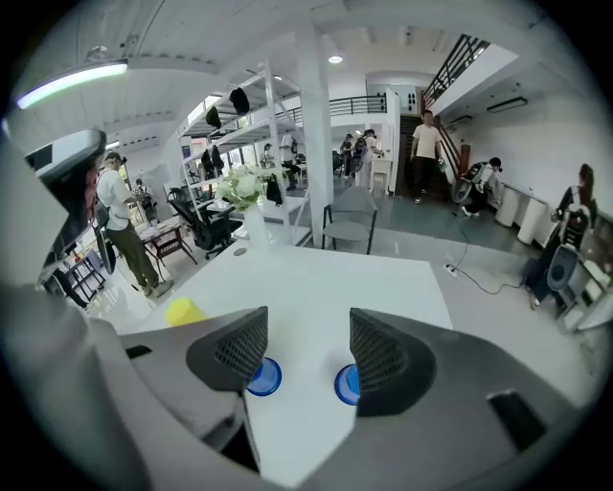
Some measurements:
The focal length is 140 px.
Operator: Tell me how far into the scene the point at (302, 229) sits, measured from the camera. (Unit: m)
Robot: 1.95 m
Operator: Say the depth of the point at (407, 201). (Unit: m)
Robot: 2.53 m
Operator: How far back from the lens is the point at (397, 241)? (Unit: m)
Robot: 1.51 m
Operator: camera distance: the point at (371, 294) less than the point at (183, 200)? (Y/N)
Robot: Y
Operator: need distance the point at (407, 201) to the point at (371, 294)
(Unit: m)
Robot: 2.97 m
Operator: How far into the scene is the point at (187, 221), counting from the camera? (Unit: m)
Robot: 1.34 m
